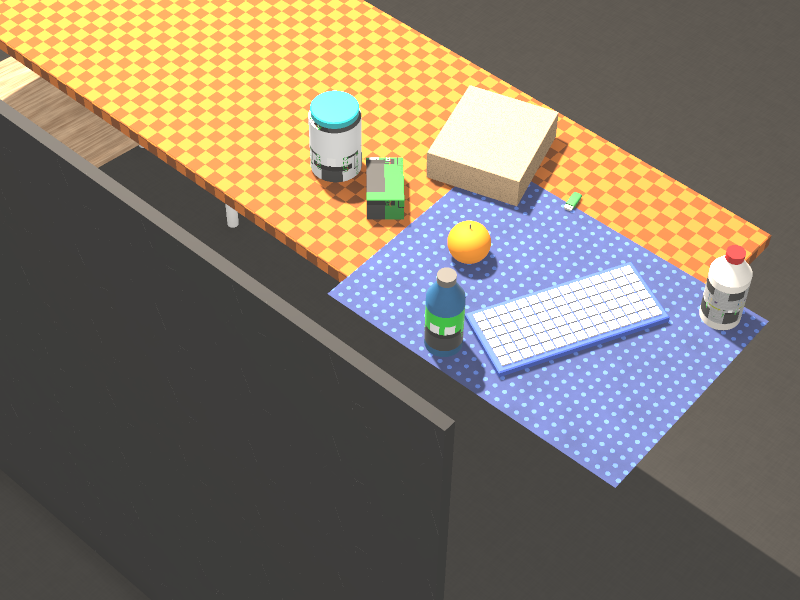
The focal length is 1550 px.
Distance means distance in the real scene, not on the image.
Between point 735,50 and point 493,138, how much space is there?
6.203ft

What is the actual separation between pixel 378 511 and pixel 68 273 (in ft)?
2.168

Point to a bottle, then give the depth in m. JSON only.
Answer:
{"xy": [444, 315], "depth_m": 2.355}

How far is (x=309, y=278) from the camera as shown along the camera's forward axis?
148.31 inches

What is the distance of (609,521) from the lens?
3.324 m

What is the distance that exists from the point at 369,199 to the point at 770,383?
4.544 feet

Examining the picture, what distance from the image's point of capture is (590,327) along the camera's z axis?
8.060 ft

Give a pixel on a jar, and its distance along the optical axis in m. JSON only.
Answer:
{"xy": [335, 136], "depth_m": 2.591}

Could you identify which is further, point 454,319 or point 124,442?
point 124,442

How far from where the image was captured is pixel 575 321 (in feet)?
8.082

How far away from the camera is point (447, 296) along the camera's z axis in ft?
7.674

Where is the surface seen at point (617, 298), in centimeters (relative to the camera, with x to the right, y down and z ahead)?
(35.1, -0.2, 249.7)

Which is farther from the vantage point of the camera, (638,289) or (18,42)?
(18,42)

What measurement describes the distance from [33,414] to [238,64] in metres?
0.787

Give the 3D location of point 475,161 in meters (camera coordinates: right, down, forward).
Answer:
(0.128, -0.236, 2.633)

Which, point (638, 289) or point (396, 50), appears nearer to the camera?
point (638, 289)

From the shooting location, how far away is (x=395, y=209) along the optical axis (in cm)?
260.6

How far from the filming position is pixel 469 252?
2.517 m

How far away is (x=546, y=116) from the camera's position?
2.708 m
